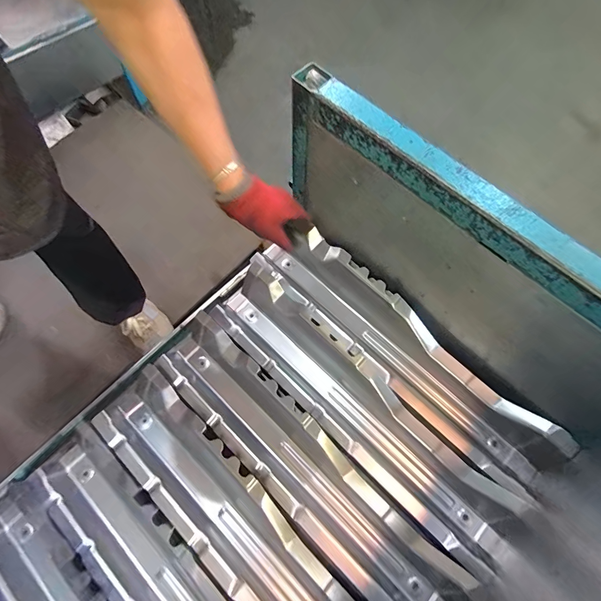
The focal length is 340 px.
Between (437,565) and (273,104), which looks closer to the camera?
(437,565)

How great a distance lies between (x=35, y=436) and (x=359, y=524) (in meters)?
0.83

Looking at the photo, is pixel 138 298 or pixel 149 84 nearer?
pixel 149 84

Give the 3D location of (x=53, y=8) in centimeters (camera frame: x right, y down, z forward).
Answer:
(-75.9, -89.6, 105.4)

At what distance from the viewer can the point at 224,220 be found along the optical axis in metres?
1.14

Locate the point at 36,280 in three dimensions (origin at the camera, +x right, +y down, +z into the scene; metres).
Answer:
(-0.710, -0.054, 0.923)

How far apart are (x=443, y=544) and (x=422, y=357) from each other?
0.930 feet

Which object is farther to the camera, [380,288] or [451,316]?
[380,288]

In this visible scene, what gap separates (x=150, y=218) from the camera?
1113 millimetres

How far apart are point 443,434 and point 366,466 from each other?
0.456 ft

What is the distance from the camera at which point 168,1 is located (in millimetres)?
320

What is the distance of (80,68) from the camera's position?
1.16m

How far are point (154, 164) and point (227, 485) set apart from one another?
1028 mm

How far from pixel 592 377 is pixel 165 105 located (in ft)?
1.94

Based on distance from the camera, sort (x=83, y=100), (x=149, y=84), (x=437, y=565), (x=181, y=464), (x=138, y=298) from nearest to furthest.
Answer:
(x=149, y=84) < (x=437, y=565) < (x=181, y=464) < (x=138, y=298) < (x=83, y=100)

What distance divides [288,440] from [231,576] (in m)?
0.20

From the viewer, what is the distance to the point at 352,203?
1.721 feet

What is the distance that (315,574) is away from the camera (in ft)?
1.67

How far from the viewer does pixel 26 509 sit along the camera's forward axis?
0.53 metres

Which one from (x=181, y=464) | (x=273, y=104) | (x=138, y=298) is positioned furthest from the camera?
(x=273, y=104)

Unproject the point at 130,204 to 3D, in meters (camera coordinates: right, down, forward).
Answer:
(-0.548, -0.309, 1.110)

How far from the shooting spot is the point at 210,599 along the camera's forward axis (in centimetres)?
49.8

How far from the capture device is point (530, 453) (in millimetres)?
574
